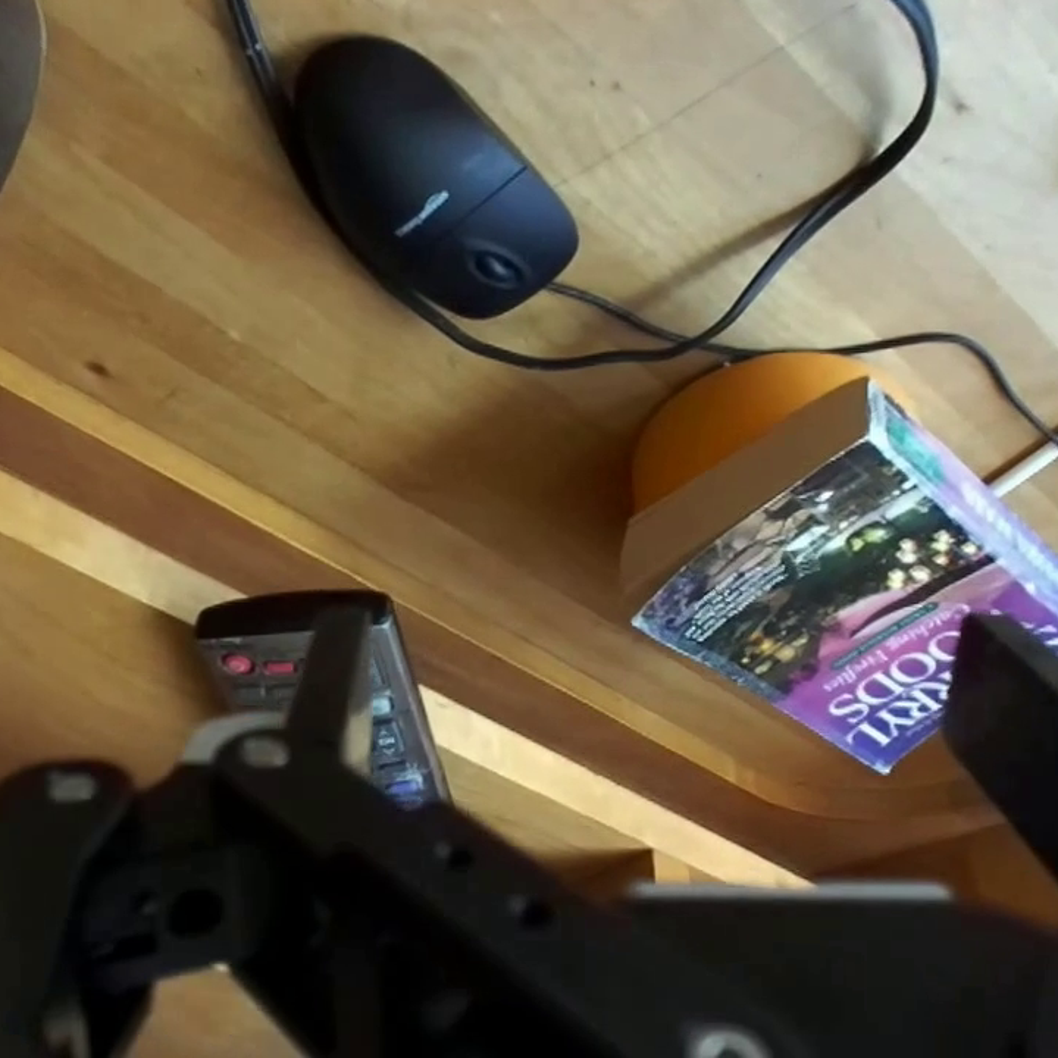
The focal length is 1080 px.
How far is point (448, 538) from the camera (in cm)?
49.6
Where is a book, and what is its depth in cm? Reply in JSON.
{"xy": [813, 563], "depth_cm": 38.2}
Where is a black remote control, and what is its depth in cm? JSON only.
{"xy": [250, 629], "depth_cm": 26.6}
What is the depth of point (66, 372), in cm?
43.2
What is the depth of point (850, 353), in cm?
41.3
